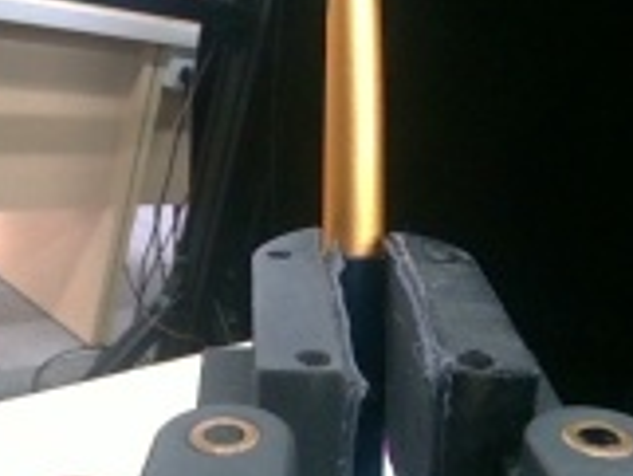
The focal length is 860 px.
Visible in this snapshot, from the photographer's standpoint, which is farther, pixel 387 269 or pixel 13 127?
pixel 13 127

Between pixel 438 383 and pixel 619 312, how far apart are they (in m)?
1.091

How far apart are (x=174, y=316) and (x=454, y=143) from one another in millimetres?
579

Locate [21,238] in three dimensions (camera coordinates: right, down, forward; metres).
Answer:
(-0.701, 0.001, 1.996)

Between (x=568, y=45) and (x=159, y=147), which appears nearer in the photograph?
(x=568, y=45)

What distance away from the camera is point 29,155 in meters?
1.574

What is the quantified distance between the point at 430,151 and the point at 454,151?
0.128 feet

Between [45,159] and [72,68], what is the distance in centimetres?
17.7

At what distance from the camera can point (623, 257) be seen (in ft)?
3.603

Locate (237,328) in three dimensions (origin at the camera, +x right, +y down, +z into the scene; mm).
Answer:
(-139, 159, 1477)

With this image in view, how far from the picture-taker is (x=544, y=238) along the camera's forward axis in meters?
1.159

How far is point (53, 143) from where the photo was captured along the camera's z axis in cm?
160.0

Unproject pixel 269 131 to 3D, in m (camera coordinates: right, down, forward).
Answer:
(-0.077, -0.166, 1.370)

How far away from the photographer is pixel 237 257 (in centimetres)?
143.8

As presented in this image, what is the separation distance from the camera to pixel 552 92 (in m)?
1.140

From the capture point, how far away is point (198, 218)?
55.66 inches

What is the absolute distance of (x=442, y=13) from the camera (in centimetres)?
123.4

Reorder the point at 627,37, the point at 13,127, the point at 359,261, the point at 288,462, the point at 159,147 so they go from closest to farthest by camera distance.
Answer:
1. the point at 288,462
2. the point at 359,261
3. the point at 627,37
4. the point at 13,127
5. the point at 159,147

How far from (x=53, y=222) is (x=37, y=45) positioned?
51.6 cm

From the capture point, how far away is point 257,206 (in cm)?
140.9

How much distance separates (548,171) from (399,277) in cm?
109.4

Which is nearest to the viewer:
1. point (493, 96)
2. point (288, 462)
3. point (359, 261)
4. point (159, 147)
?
point (288, 462)

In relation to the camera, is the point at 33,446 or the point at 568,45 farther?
the point at 568,45
